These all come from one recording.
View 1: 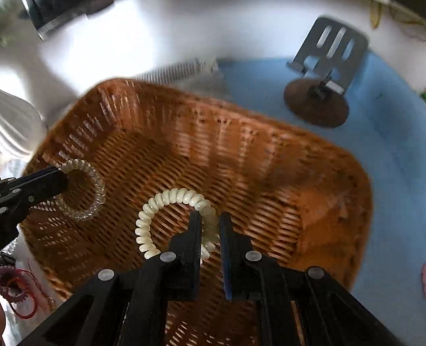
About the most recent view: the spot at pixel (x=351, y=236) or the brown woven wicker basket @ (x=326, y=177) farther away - The brown woven wicker basket @ (x=326, y=177).
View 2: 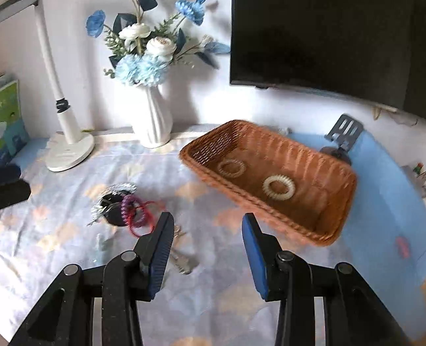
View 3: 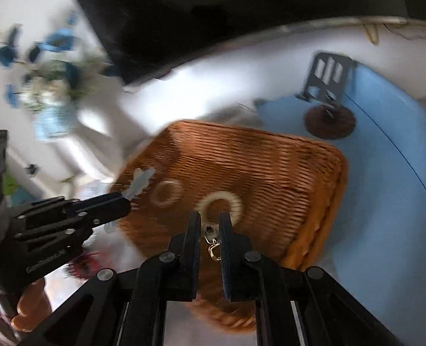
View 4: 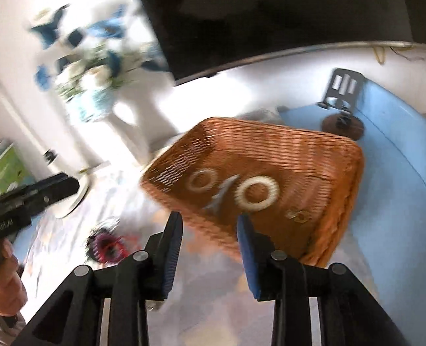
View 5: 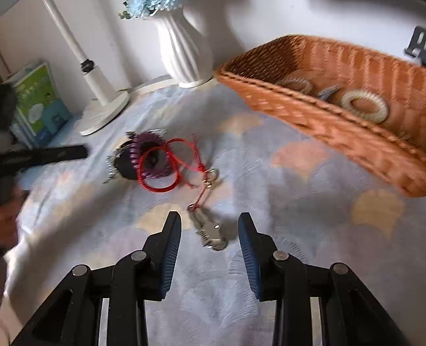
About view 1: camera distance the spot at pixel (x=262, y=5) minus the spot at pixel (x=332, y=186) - 7.6 centimetres.
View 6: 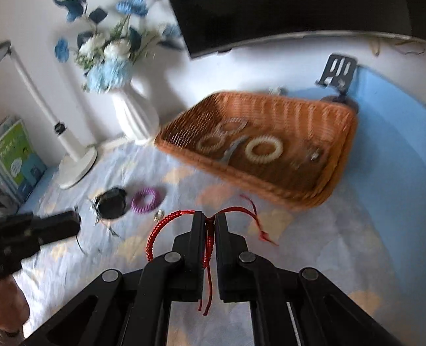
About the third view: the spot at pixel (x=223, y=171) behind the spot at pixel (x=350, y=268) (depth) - 13.6 centimetres.
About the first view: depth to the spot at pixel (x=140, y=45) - 23.2 centimetres.
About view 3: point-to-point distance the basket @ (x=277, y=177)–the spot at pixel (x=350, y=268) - 14.0 centimetres.
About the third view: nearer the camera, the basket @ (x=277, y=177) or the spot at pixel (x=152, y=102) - The basket @ (x=277, y=177).
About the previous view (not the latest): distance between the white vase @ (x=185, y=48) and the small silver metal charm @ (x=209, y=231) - 30.1 centimetres.
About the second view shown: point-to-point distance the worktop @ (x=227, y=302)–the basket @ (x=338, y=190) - 27.2 centimetres.
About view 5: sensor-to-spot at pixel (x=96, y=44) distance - 39.8 centimetres.
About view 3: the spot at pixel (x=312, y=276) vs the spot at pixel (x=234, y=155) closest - The spot at pixel (x=312, y=276).
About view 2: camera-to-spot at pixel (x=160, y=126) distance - 42.9 centimetres.
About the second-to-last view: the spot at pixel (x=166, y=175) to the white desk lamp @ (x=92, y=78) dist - 37.0 centimetres.
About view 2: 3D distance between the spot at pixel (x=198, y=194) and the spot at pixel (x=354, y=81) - 40.9 centimetres.
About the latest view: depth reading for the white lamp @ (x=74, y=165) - 50.3 centimetres.
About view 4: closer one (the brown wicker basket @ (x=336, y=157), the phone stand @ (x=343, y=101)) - The brown wicker basket.
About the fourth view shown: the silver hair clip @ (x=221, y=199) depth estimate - 28.0 centimetres.
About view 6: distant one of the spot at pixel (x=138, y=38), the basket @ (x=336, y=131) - The spot at pixel (x=138, y=38).
